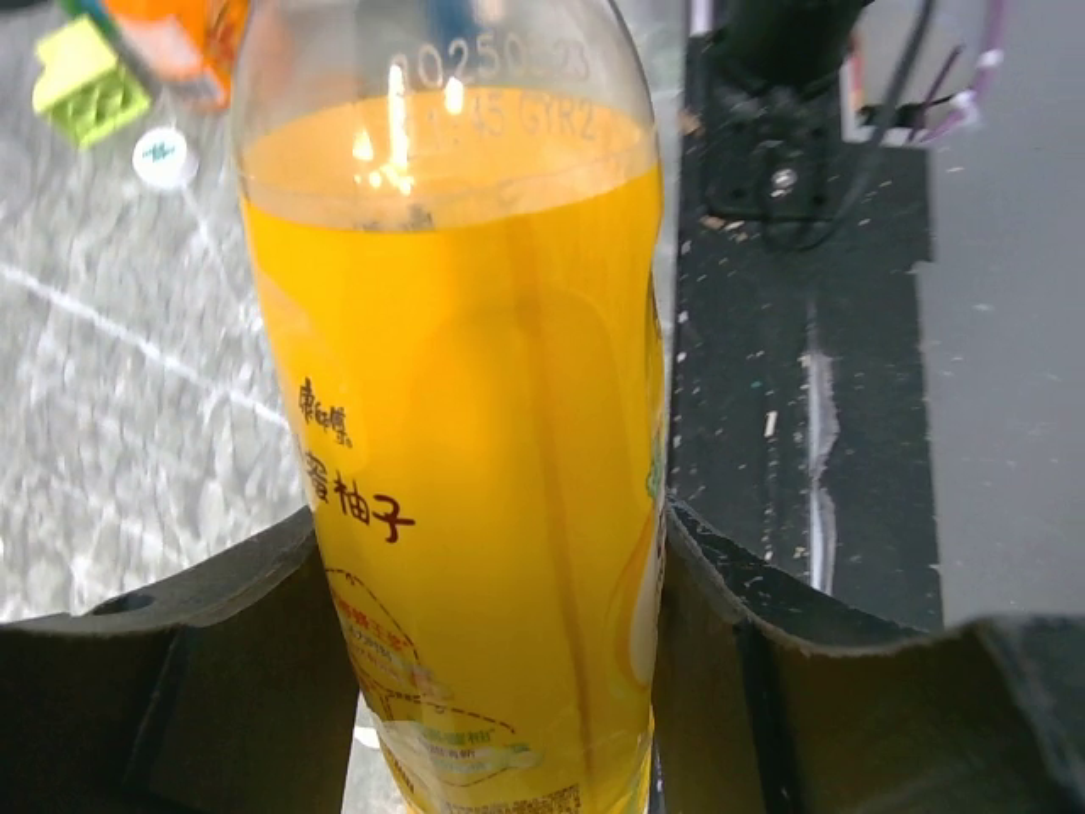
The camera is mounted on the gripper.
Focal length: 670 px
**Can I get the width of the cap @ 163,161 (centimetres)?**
3.4

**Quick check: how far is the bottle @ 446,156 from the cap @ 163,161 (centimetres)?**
36.8

